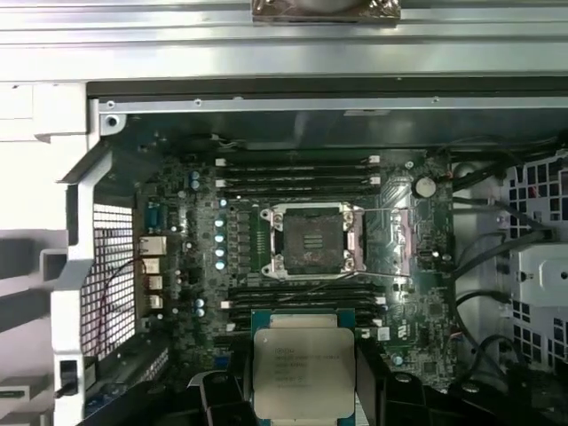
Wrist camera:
Q1. Please report the distance between the lens and the cpu at (303,368).
a) 14 cm b) 8 cm
A1. a)

Q2. Verify: the point at (85,290) has smaller depth from the camera than the open socket at (312,240).
a) No b) Yes
A2. b)

Q3. Please tell me the depth of the point at (264,228) as seen from the camera.
a) 35 cm b) 70 cm c) 142 cm d) 17 cm
A3. a)

Q4. Is distance camera to the point at (385,185) smaller than 70 cm?
a) Yes b) No
A4. a)

Q5. is the point at (337,177) behind the point at (110,375) depth-wise
a) Yes b) No
A5. a)

Q6. Depth ordering question: the point at (565,123) in front of the point at (426,316) relative to the camera?
a) No b) Yes
A6. b)

Q7. Based on this photo, what's the distance between the open socket at (312,240) and the cpu at (303,368)?
a) 2 cm b) 21 cm c) 10 cm d) 5 cm
A7. b)

Q8. dist the point at (565,123) to the point at (337,177)?
a) 77 cm b) 30 cm c) 48 cm d) 19 cm
A8. d)

